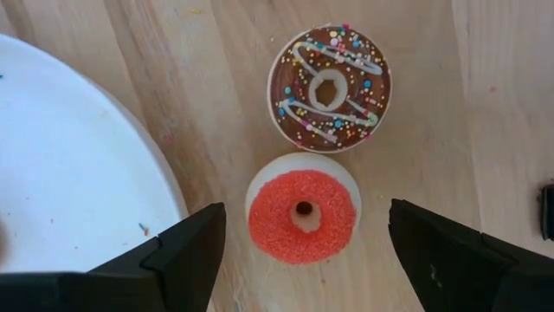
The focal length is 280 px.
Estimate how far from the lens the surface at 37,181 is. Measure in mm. ~142 millimetres.
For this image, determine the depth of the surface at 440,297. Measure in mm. ~76 millimetres.
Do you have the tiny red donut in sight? Yep.
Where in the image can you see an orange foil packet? I don't see an orange foil packet.
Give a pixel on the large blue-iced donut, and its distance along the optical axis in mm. I don't see a large blue-iced donut.
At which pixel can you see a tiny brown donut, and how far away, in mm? 329,87, 106 millimetres
